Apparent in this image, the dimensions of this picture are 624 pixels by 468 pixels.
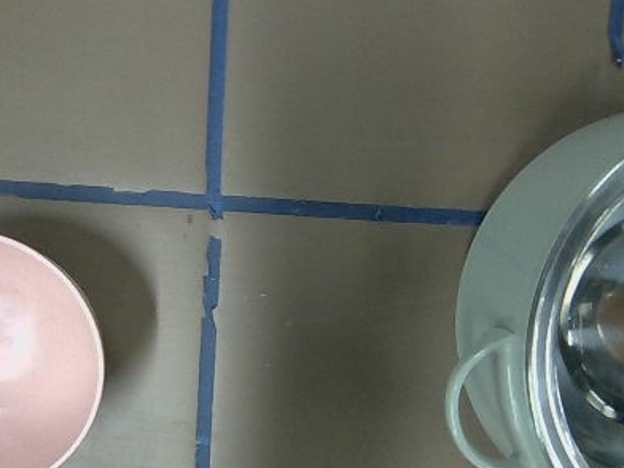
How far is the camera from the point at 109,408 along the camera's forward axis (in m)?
0.465

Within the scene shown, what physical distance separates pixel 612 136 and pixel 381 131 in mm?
136

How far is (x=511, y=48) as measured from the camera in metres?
0.471

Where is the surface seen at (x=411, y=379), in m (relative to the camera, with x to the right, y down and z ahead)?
(0.064, 0.095, 0.477)

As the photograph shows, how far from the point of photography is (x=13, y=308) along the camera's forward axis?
1.470ft

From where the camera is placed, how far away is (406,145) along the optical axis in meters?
0.469

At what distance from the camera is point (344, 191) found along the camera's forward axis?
1.536 feet

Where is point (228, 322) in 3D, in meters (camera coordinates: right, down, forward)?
(-0.053, 0.056, 0.467)

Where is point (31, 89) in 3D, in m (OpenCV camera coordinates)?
(-0.172, -0.088, 0.451)

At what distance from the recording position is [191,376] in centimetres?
46.7

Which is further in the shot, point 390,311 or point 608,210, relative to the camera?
point 390,311

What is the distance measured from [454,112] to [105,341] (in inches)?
10.34

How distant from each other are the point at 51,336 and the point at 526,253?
0.930ft

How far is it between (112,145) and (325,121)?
0.133 metres

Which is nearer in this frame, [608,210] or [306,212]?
[608,210]

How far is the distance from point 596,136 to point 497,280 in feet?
0.311

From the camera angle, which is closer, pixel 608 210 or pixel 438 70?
pixel 608 210

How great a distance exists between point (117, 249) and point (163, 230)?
32 millimetres

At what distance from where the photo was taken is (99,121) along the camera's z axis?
1.493 feet

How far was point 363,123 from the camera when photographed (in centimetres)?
46.7

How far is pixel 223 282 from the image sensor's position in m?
0.466
